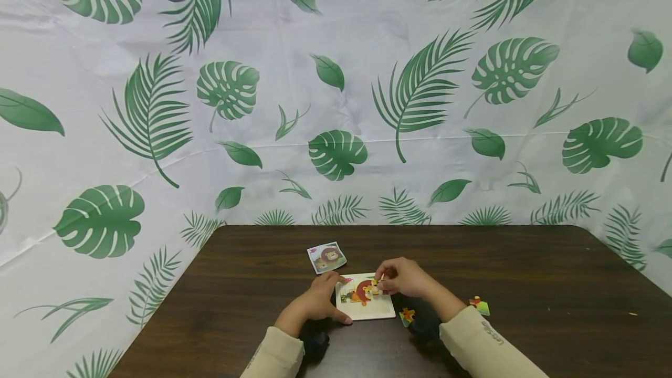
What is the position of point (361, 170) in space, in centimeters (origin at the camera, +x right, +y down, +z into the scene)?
(7.3, -5.5, 65.1)

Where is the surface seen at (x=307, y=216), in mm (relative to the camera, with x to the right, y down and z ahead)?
(-75, 87, 726)

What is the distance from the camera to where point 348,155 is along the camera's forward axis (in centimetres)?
62.8

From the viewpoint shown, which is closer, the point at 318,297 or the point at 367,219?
the point at 318,297

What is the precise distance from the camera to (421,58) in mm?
510

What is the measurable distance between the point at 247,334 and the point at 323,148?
1.508 feet

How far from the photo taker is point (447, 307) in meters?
0.378

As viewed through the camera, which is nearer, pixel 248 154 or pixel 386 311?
pixel 386 311

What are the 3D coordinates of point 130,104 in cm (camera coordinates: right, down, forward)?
(-37.6, -17.6, 46.6)

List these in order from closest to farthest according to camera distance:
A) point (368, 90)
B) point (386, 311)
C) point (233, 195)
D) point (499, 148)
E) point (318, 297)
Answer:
1. point (318, 297)
2. point (386, 311)
3. point (368, 90)
4. point (499, 148)
5. point (233, 195)

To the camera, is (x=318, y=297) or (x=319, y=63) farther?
(x=319, y=63)

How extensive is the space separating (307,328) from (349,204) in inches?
13.86

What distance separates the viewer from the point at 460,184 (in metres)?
0.649

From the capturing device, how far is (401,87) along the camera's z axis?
1.777ft

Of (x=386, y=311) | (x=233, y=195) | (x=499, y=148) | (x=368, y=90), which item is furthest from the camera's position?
(x=233, y=195)

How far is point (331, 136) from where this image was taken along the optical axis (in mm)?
609

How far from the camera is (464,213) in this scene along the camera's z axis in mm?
686

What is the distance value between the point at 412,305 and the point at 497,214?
0.395m

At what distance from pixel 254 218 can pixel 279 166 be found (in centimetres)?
20.4

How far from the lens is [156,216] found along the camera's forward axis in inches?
21.19

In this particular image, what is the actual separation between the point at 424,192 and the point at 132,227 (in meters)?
0.661

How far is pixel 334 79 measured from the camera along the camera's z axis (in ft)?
1.768

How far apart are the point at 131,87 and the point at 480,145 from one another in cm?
74.2
